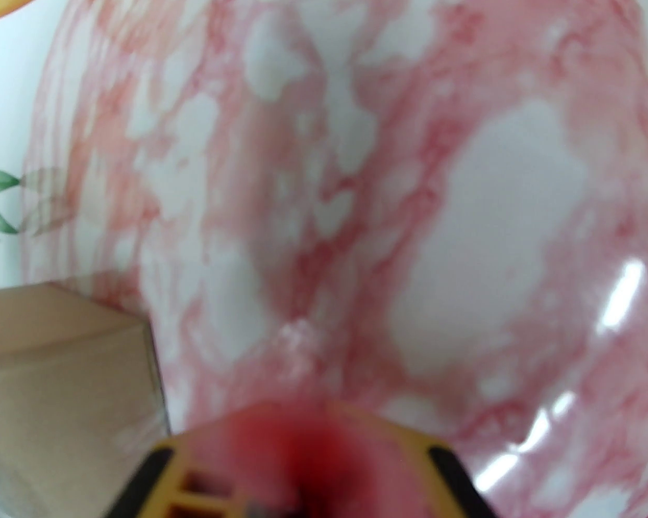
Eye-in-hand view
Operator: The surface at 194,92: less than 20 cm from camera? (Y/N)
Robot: Y
